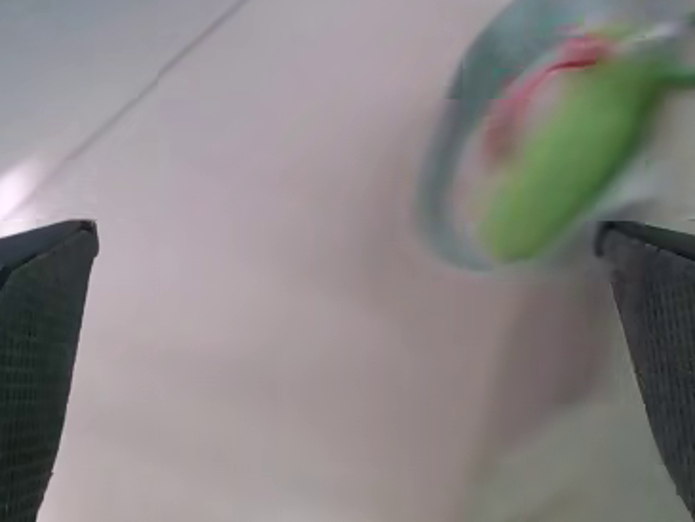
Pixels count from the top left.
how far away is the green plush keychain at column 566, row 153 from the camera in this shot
Roughly 6.3 inches.

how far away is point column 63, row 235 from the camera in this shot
Roughly 3.5 inches.

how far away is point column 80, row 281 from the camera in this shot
Roughly 3.6 inches.

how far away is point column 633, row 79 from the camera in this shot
Roughly 5.9 inches.

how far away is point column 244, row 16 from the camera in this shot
Roughly 15.4 inches.

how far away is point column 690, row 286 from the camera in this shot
Roughly 3.4 inches.

